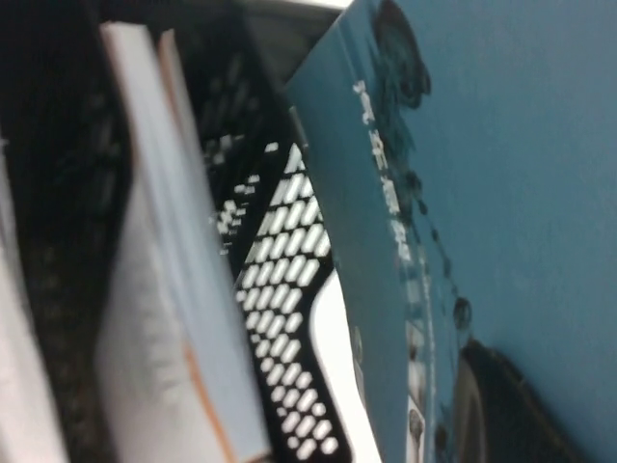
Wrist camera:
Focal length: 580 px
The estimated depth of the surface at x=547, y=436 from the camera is 7.6 cm.
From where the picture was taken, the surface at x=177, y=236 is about 21.5 cm away.
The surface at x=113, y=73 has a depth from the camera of 23.9 cm.
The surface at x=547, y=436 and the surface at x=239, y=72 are 25.7 cm apart.
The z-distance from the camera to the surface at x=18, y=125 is 27.2 cm.
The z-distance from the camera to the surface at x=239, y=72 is 29.9 cm.
